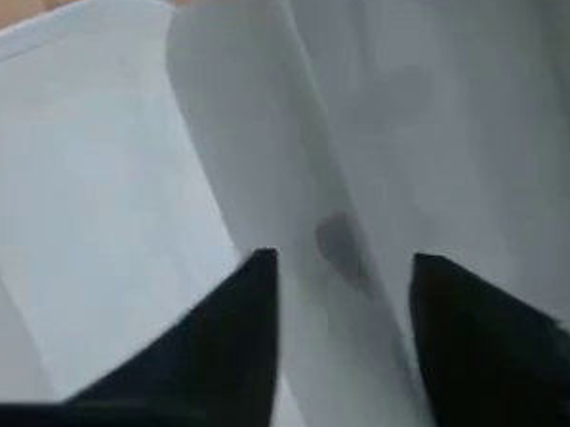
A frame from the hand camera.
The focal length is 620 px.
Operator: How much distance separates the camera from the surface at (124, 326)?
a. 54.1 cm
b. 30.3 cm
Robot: b
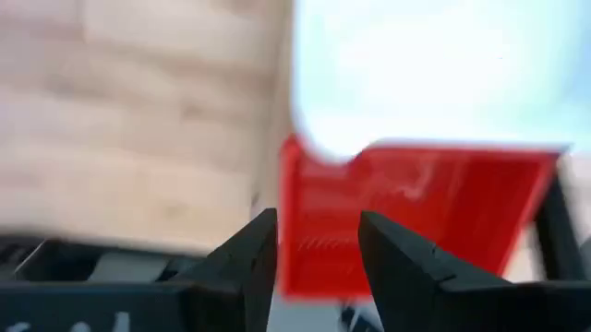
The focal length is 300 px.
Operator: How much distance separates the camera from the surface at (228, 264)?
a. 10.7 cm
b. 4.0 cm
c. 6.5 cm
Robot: c
